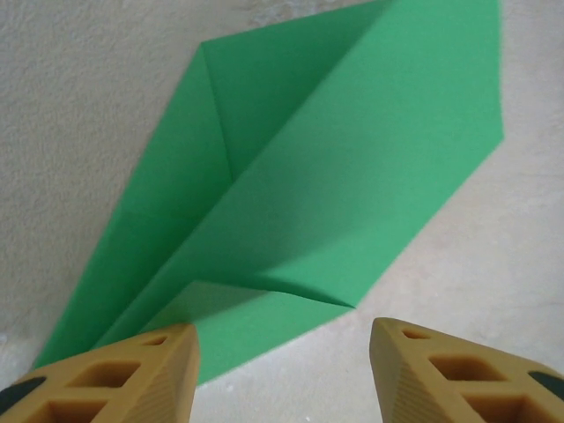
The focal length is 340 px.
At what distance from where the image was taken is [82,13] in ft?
0.295

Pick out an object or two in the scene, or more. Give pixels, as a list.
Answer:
- paper [335,176]

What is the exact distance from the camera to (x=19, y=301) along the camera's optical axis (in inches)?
3.76

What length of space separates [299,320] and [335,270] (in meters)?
0.023

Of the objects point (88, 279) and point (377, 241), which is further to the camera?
point (377, 241)

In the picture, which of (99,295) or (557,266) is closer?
(99,295)

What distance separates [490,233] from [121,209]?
0.190 meters

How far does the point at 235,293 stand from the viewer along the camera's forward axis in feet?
0.334

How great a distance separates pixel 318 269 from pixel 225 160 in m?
0.050

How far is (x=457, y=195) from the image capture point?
173 millimetres

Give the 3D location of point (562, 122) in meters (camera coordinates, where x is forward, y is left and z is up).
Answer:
(0.204, -0.171, 0.052)

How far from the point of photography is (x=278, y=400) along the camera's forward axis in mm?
144

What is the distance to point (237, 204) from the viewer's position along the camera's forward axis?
9.4cm

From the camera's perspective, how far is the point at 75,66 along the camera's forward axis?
91 millimetres

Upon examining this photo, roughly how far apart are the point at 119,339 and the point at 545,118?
0.239 m

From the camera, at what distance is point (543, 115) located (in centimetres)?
19.5

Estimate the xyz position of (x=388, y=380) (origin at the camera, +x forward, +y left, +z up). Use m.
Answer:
(0.080, -0.026, -0.040)

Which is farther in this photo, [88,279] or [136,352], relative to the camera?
[88,279]
